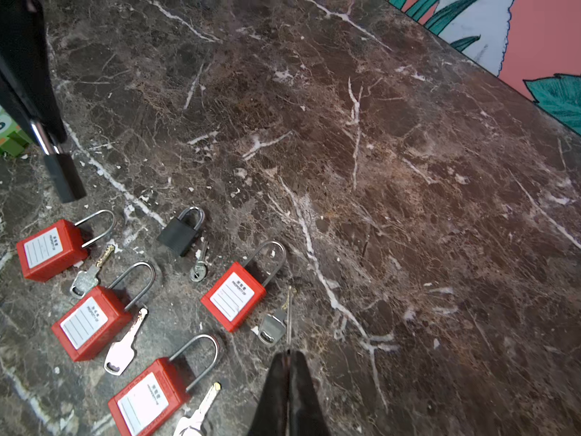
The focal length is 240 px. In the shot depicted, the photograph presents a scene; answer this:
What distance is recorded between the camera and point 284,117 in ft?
1.064

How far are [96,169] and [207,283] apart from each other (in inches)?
7.60

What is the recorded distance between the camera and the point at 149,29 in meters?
0.390

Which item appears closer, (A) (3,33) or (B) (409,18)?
(A) (3,33)

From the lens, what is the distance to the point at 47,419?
0.636ft

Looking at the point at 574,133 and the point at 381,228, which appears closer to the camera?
the point at 381,228

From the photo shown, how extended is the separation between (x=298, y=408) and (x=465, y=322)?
238 mm

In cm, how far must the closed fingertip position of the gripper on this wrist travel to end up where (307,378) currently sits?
14.0

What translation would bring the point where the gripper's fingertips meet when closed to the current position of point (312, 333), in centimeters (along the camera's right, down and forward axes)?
(2.3, 4.7, 13.1)

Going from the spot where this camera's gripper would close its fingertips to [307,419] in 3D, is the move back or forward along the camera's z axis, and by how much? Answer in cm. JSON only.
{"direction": "back", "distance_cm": 3.4}

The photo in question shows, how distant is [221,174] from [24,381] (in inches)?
9.76

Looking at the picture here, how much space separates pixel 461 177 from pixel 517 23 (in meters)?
0.239

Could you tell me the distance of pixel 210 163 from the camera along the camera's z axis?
11.59 inches

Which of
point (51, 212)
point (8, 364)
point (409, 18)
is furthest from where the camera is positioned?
point (409, 18)

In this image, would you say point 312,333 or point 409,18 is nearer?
point 312,333

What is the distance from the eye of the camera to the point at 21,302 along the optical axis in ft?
0.753

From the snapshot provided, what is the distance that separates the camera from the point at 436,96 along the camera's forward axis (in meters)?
0.343

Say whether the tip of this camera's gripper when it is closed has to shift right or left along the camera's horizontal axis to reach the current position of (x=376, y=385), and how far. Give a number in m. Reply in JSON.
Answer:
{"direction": "right", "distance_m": 0.076}

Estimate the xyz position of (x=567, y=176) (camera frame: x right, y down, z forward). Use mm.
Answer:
(326, -46, 296)

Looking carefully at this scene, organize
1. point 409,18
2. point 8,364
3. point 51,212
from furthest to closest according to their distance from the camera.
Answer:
point 409,18
point 51,212
point 8,364

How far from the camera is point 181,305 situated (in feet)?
0.761

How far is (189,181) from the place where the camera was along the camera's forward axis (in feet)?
0.933

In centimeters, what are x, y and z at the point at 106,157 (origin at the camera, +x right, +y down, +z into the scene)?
(-22.3, -6.9, 29.5)

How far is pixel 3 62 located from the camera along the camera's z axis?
123 mm

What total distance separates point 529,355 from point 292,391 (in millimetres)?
272

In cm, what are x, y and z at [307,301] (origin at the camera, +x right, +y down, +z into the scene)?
(1.6, 7.5, 23.5)

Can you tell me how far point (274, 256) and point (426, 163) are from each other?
0.211 m
